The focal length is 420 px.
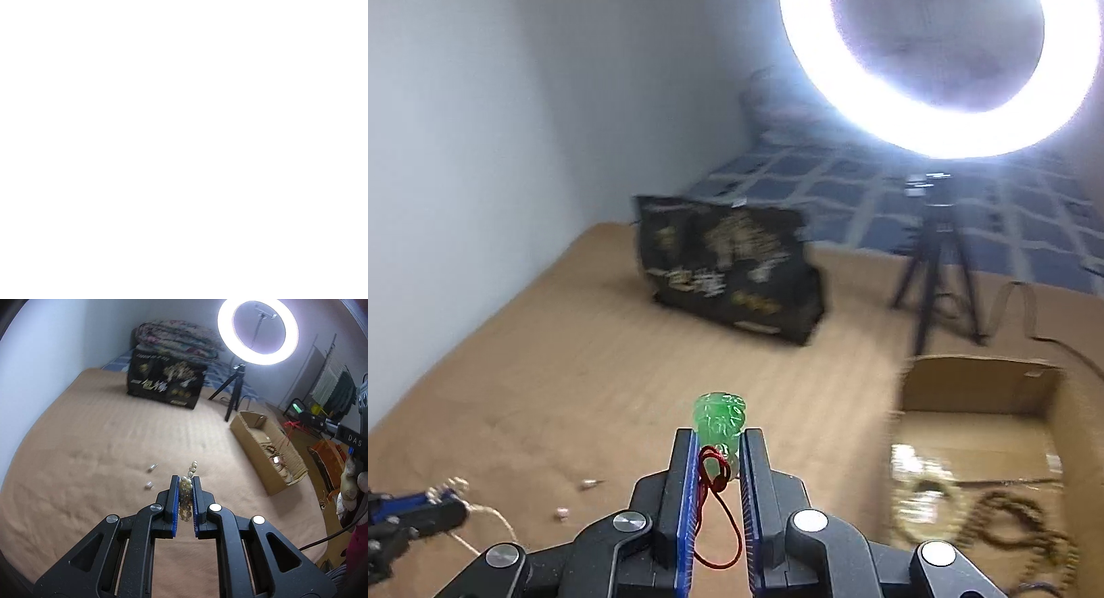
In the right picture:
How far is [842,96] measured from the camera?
0.335 meters

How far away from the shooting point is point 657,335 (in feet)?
1.640

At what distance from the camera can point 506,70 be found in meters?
0.528

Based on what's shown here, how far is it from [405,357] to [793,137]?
3.576ft

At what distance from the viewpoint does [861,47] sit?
30.0cm

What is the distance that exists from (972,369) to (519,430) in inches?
17.92

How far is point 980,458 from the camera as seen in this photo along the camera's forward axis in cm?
29.1

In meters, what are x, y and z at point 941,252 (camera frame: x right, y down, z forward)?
(0.191, -0.046, 0.351)

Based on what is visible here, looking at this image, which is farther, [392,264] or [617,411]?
[392,264]

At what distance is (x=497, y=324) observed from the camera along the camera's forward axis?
0.567 meters

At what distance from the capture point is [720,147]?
111.2 centimetres

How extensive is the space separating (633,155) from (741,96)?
495mm

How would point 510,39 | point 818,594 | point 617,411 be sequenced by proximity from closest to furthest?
point 818,594 → point 617,411 → point 510,39

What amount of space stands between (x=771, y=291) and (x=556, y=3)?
25.78 inches

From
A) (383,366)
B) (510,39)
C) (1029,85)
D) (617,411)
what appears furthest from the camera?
(510,39)

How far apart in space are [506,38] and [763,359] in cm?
64.3

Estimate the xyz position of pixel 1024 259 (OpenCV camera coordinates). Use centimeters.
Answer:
(47.2, -7.6, 56.0)

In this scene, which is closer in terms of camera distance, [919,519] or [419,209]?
[919,519]

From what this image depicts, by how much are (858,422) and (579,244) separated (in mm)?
587

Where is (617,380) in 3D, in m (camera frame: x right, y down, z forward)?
(-0.131, 0.090, 0.441)

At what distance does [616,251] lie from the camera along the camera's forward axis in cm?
69.5

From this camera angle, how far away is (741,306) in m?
0.470

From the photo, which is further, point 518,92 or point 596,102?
point 596,102
